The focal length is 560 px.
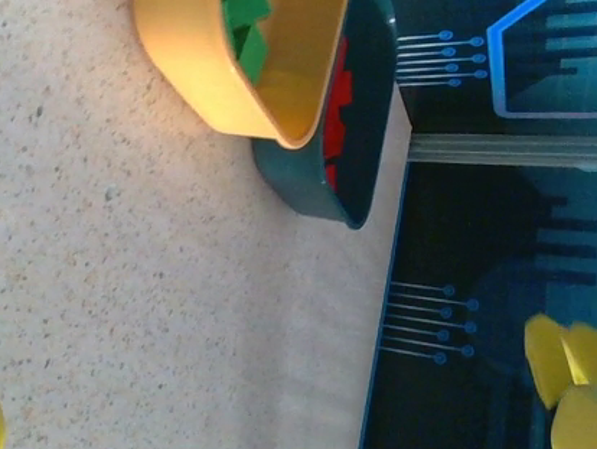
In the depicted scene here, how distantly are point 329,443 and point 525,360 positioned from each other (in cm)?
33.9

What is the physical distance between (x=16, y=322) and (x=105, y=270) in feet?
0.202

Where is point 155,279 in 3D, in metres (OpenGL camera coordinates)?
(-0.091, -0.035, -0.353)

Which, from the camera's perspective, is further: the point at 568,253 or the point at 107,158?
the point at 568,253

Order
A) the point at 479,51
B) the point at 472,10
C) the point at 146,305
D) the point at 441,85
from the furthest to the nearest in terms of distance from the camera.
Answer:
1. the point at 441,85
2. the point at 479,51
3. the point at 472,10
4. the point at 146,305

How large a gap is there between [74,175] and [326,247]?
391mm

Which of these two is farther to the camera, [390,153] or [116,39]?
[390,153]

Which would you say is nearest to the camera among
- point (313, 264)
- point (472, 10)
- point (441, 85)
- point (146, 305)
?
point (146, 305)

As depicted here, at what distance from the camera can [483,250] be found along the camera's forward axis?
93.2cm

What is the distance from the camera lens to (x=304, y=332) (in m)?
0.600

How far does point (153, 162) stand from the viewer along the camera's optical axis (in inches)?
13.43

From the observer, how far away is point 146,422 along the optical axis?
35.6cm

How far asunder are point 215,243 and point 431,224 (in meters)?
0.631

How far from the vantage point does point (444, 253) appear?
0.952 meters

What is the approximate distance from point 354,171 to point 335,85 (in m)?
0.086

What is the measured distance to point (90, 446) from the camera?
31.0cm

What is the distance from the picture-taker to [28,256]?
260mm

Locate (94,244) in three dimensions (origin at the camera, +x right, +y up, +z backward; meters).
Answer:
(-0.111, -0.011, -0.300)

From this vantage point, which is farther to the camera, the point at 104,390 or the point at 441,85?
the point at 441,85

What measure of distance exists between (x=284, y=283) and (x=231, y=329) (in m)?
0.103

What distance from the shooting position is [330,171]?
1.825 feet

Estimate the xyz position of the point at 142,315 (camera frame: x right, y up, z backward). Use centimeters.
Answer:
(-9.7, -5.6, -34.3)

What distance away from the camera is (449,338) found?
902 mm
